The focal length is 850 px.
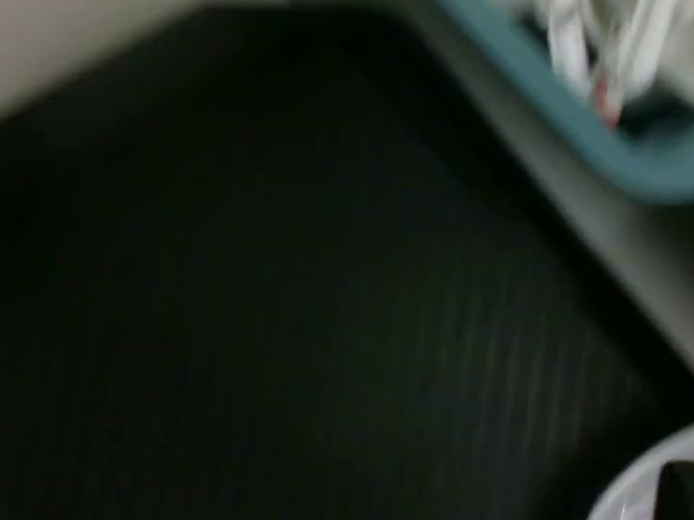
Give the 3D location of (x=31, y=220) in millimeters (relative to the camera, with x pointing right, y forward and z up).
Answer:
(-126, 358, 15)

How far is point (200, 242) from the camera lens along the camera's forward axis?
0.358m

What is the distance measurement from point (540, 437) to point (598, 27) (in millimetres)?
168

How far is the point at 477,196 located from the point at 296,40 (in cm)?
10.3

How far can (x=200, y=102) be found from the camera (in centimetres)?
36.7

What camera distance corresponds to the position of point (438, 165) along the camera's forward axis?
364 mm

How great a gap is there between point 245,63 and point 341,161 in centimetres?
5.8

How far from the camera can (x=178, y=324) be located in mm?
353

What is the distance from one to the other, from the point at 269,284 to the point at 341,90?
0.089 meters

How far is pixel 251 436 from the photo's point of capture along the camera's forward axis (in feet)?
1.138

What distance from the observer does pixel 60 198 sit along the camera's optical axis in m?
0.360

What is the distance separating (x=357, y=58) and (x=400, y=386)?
14.2 cm

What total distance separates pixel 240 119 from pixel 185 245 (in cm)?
5.8

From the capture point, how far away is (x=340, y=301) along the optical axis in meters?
0.356

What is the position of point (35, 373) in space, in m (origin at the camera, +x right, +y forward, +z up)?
(-0.122, 0.349, -0.046)

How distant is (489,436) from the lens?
0.348 meters

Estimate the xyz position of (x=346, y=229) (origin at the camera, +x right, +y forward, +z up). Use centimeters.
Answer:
(0.0, 36.1, 1.3)

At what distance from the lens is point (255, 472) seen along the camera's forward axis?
1.131 ft
